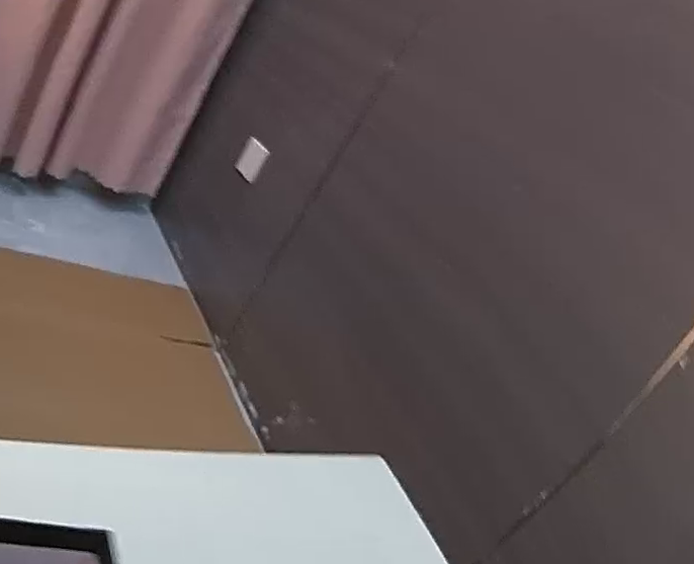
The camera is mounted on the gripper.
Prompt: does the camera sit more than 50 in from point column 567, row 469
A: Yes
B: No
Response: B

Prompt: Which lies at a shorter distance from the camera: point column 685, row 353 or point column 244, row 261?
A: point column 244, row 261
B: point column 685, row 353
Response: B

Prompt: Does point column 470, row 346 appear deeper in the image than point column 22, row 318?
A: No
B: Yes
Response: A

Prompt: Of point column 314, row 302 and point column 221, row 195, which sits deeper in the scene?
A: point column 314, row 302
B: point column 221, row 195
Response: B

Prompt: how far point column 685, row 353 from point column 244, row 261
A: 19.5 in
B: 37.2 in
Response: B

